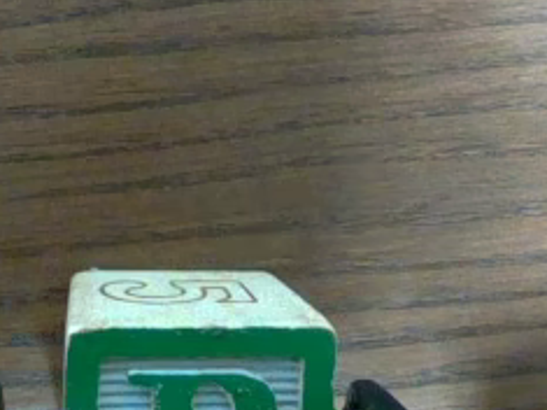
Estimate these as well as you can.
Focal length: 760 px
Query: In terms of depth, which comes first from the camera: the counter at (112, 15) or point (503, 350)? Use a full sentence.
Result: Between the counter at (112, 15) and point (503, 350), the one more in the foreground is the counter at (112, 15).
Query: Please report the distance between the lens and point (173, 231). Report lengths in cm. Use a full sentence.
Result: The distance from the camera to point (173, 231) is 11.1 cm.
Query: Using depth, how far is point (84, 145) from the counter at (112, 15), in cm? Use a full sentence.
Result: Between point (84, 145) and the counter at (112, 15), the distance is 1.9 cm.
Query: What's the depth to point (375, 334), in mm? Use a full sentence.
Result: The range from the camera to point (375, 334) is 121 mm.
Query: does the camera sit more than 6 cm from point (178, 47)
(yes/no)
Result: yes
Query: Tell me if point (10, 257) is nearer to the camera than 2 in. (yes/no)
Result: no
